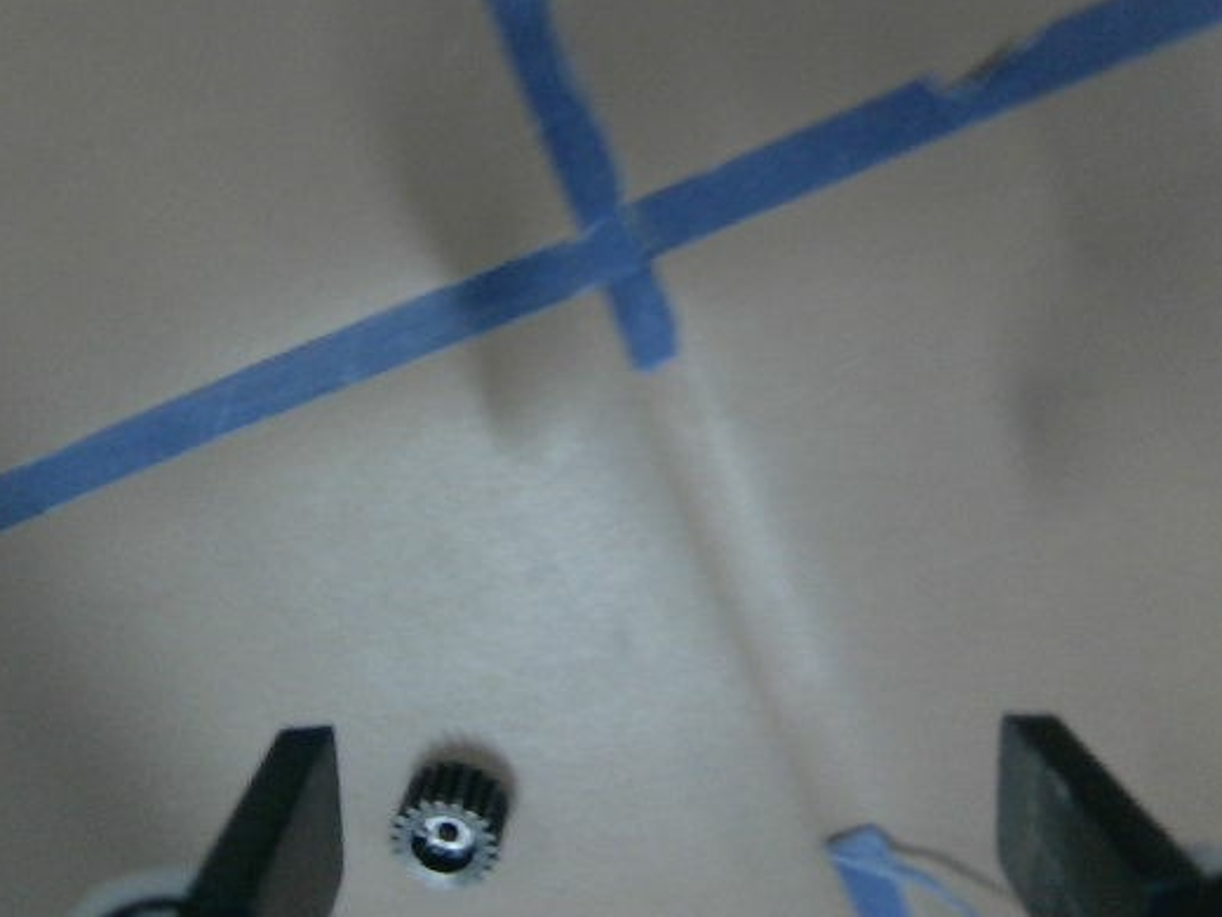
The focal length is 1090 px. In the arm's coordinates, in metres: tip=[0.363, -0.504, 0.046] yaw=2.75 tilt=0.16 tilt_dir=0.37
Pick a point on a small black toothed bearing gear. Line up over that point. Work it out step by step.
Small black toothed bearing gear: at (452, 812)
Where the gripper would land: (671, 609)
Error right in the picture: about -0.043 m
Error up in the picture: about -0.043 m
Picture right, in the arm's axes = (cos(yaw), sin(yaw)) = (cos(2.75), sin(2.75)) = (-0.924, 0.382)
Picture up, in the arm's axes = (-sin(yaw), cos(yaw)) = (-0.382, -0.924)
Move = error right * picture right + error up * picture up = -0.043 * (-0.924, 0.382) + (-0.043) * (-0.382, -0.924) = (0.056, 0.023) m
Target = tip + move = (0.363, -0.504) + (0.056, 0.023) = (0.419, -0.481) m
Distance to move = sqrt(0.056^2 + 0.023^2) = 0.061 m
Lined up before the move (within 0.02 m)? 0.061 >= 0.02, so no
